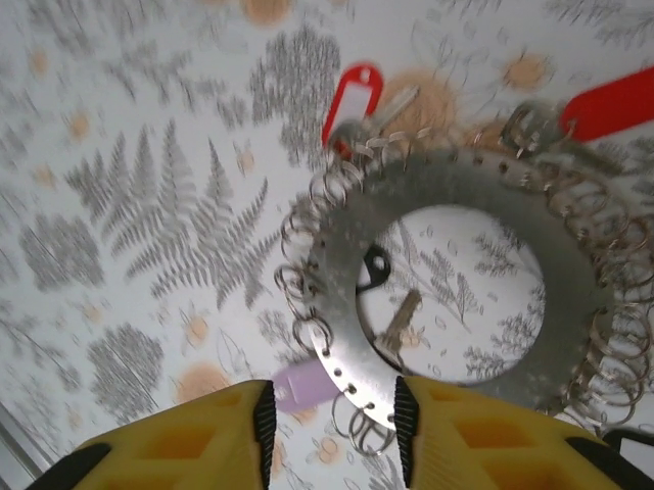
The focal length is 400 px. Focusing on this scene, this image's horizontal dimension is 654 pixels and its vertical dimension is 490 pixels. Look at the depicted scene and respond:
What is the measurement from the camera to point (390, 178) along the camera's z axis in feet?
0.651

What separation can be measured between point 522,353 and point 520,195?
0.239 ft

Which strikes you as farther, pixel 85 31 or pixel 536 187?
pixel 85 31

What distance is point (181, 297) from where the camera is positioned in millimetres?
235

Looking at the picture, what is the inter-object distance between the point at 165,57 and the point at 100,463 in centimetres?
24.0

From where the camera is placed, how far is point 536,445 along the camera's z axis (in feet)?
0.202

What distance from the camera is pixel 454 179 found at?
190mm

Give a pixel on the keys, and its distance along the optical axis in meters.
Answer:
[613, 102], 0.165 meters

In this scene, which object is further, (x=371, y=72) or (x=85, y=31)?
(x=85, y=31)

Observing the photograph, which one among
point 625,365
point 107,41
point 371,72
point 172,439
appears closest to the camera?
point 172,439

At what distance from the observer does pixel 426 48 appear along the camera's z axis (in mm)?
195

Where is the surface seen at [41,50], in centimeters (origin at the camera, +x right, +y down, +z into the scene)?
(-19.5, -13.1, 26.7)

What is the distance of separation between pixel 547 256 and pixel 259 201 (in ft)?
0.480

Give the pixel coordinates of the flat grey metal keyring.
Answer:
[459,179]

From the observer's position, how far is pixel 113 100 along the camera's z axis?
24.9 centimetres

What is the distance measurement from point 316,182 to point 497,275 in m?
0.101

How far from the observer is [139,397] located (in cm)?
24.3

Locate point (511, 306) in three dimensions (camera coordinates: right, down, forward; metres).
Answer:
(0.084, 0.029, 0.184)

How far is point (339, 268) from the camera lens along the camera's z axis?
20.1cm
